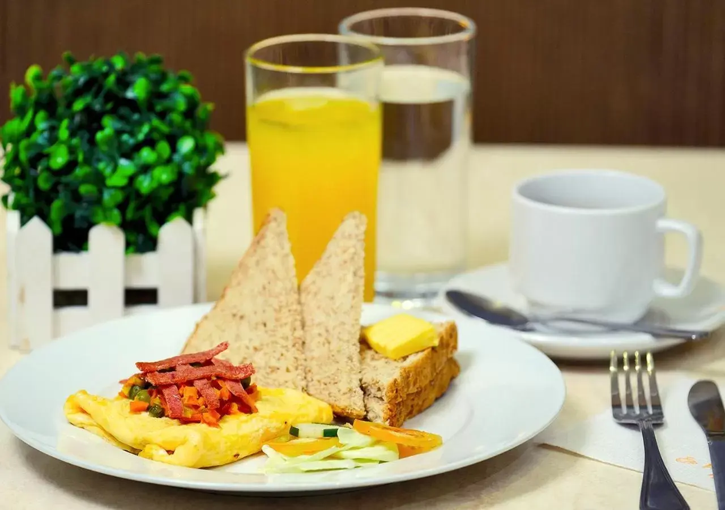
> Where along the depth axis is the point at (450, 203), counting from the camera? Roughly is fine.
~0.89 m
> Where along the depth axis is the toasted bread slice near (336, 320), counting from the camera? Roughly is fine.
~0.75 m
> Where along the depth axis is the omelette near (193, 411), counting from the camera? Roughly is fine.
~0.67 m
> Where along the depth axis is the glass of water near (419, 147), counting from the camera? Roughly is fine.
~0.87 m
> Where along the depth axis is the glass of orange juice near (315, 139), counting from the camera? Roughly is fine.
~0.82 m
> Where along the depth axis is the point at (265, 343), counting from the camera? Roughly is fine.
~0.75 m
